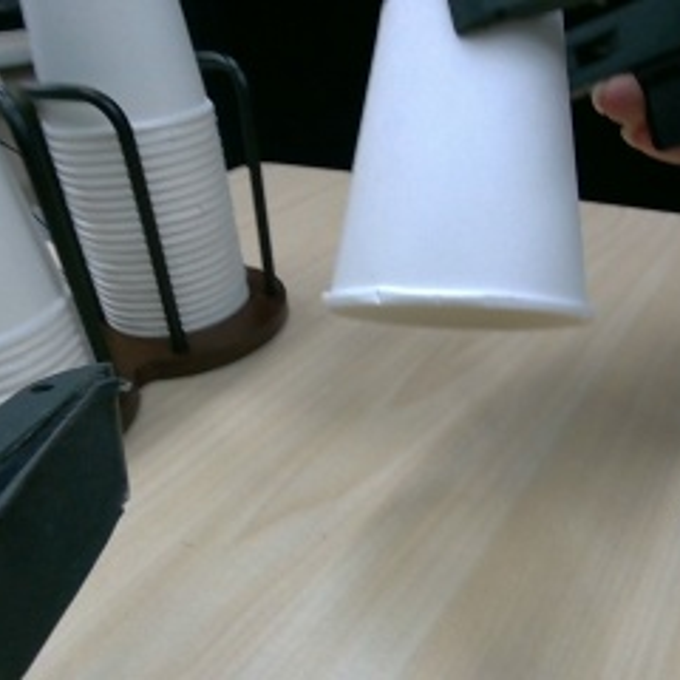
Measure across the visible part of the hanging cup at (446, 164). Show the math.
Actual span ≈ 5.8 cm
Edges: (355, 164), (573, 164)
Span in the image = 573 - 355 = 218 px
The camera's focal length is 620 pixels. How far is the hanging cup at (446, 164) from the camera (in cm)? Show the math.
Depth = focal length * actual span / span in the image = 620 * 5.8 / 218 = 16.5 cm
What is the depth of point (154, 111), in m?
0.256
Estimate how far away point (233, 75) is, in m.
0.281
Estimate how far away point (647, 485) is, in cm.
21.2
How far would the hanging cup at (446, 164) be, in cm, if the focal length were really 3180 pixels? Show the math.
Depth = focal length * actual span / span in the image = 3180 * 5.8 / 218 = 84.6 cm
